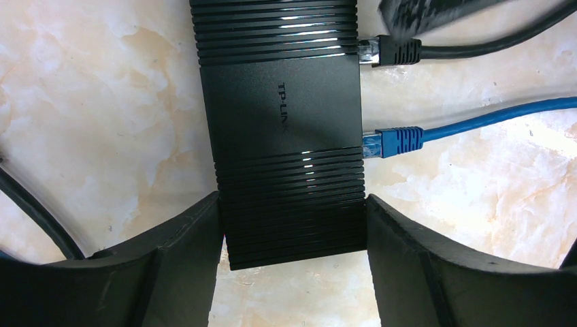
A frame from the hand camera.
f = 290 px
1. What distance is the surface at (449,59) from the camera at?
~15.4 centimetres.
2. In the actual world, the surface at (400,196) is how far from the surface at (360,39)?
~8.8 centimetres.
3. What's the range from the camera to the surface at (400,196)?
~16.7 centimetres.
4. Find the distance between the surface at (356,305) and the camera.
~17.9 centimetres.
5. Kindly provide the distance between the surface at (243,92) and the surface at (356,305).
~14.3 centimetres.
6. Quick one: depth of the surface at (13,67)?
~12.8 centimetres.
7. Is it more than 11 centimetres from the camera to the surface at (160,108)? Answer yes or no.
Yes.
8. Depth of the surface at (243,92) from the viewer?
~11.8 centimetres.
